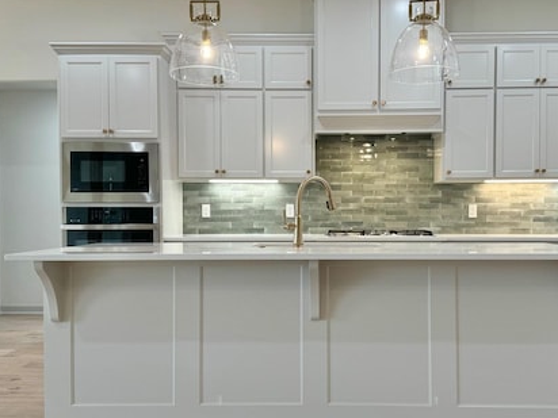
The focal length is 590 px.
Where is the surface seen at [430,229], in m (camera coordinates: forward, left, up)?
(5.22, -1.37, -0.18)

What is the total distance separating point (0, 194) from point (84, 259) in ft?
15.2

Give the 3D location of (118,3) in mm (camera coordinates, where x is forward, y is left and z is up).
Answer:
(5377, 1417, 1827)

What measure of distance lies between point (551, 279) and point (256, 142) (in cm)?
287

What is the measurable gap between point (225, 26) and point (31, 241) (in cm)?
332

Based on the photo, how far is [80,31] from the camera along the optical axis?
5.41 m

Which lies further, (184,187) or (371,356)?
(184,187)

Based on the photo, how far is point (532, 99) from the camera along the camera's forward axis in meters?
4.78

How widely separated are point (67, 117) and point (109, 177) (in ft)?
1.95

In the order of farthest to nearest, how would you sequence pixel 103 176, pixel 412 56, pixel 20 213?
pixel 20 213 > pixel 103 176 > pixel 412 56

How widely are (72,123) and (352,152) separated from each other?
93.2 inches

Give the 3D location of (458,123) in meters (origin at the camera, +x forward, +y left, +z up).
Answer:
(4.84, -1.50, 0.71)

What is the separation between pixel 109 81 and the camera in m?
4.81

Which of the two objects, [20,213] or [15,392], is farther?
[20,213]

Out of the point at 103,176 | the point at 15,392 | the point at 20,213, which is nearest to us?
the point at 15,392

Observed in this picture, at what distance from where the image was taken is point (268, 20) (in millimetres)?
5292

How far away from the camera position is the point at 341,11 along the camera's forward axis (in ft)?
15.8

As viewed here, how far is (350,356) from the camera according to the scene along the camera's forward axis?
9.36 ft

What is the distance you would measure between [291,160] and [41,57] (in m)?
2.48

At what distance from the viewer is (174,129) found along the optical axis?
504 centimetres

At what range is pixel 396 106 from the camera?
15.7ft

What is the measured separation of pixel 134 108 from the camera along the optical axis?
4.79 metres

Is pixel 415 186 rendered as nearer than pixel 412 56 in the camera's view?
No
